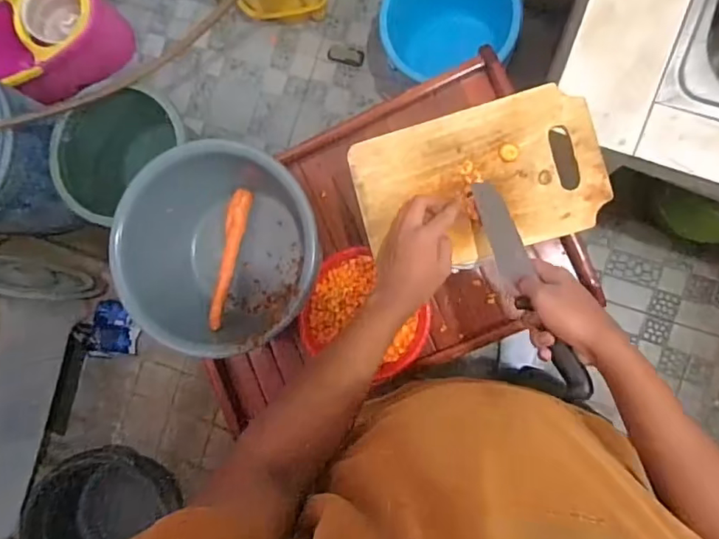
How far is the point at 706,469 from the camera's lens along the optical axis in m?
0.39

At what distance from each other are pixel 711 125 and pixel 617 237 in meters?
0.66

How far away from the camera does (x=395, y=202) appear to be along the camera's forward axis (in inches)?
26.07

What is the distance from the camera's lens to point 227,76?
1566 millimetres

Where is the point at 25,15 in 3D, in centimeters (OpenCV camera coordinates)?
(-88.3, -67.4, 145.3)

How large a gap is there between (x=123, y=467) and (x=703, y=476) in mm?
1530

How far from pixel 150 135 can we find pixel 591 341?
1169 millimetres

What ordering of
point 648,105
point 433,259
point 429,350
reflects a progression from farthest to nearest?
point 429,350 > point 648,105 > point 433,259

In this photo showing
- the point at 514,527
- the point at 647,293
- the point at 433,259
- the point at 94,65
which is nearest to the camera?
the point at 514,527

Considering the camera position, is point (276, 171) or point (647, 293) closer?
point (276, 171)

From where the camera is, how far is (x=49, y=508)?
147.1 centimetres

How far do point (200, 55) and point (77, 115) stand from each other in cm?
43.2

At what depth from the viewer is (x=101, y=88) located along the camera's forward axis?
50.79 inches

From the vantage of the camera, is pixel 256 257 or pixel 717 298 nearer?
pixel 256 257

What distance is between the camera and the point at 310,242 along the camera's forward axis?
2.444ft

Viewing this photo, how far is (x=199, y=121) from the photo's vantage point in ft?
5.19

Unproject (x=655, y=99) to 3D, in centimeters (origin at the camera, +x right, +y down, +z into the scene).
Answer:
(41.6, -23.9, 72.5)

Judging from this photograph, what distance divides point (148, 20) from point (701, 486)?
1.72 meters

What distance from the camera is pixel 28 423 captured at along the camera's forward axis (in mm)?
1442

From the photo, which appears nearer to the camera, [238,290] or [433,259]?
[433,259]

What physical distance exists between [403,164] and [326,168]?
279mm

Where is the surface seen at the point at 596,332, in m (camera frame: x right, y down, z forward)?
(0.213, 0.057, 0.463)

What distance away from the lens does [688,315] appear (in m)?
1.35
